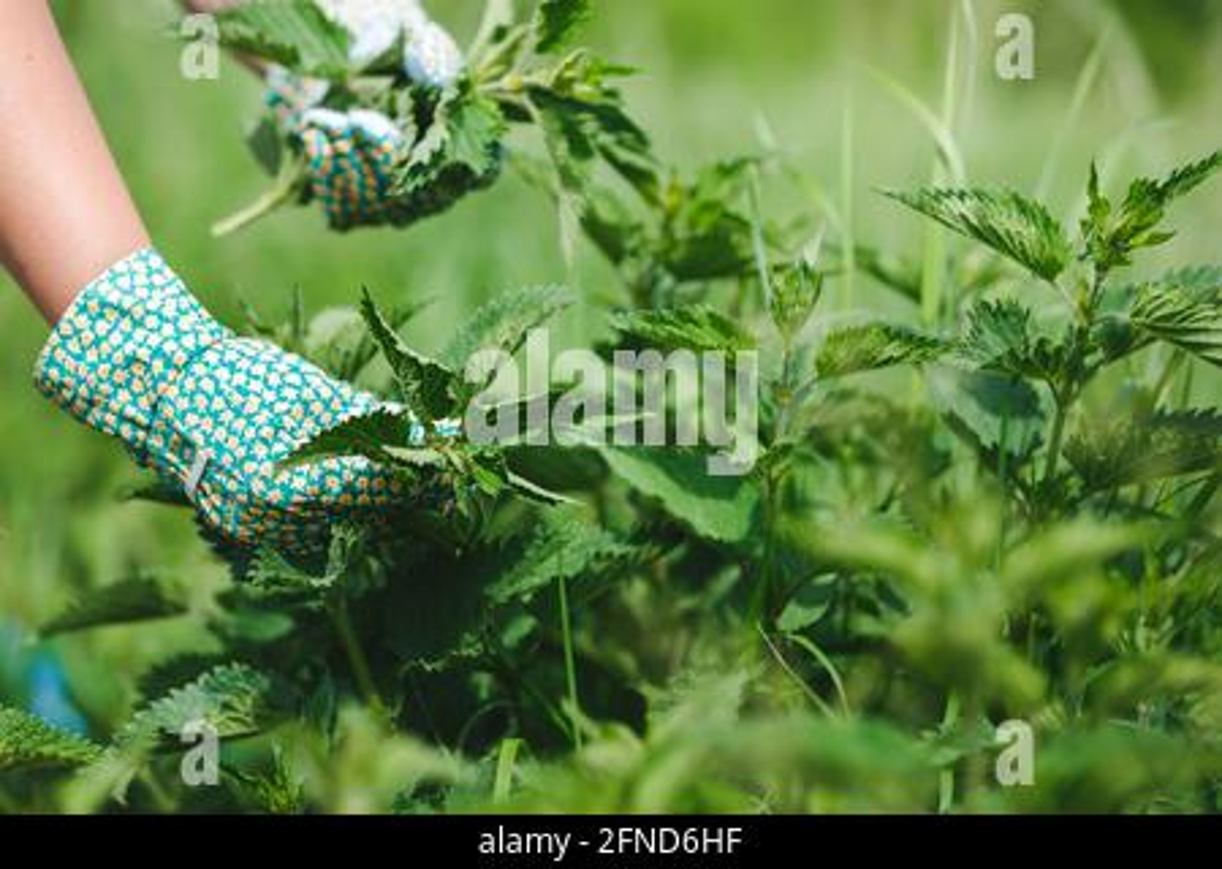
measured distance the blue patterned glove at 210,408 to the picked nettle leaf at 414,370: 0.115 metres
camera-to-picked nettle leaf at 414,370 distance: 1.072 metres
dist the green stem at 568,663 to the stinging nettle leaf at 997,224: 0.291 metres
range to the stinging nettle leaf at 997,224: 1.088 metres
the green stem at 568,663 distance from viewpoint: 1.103 metres
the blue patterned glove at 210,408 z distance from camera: 1.119 metres
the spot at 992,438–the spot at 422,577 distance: 0.303 metres
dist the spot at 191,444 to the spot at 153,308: 0.069 metres
